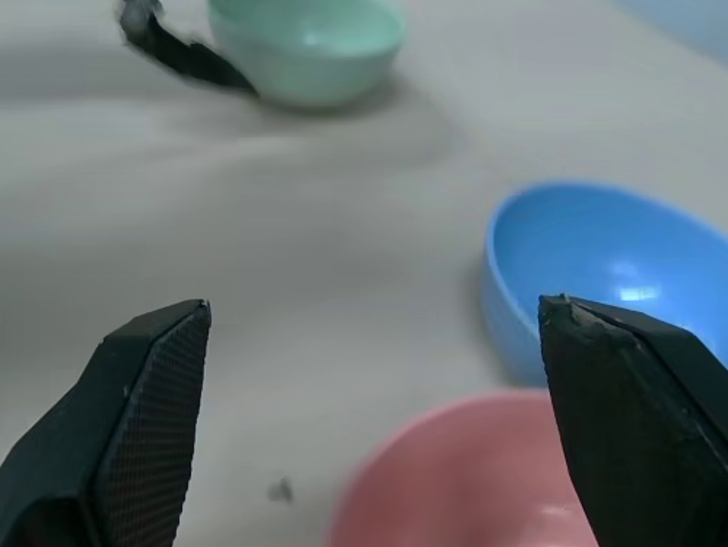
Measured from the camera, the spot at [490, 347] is 27.4 cm away.
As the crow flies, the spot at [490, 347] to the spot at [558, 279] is 4.8 cm.
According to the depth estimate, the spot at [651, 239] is 28.8 cm from the camera.
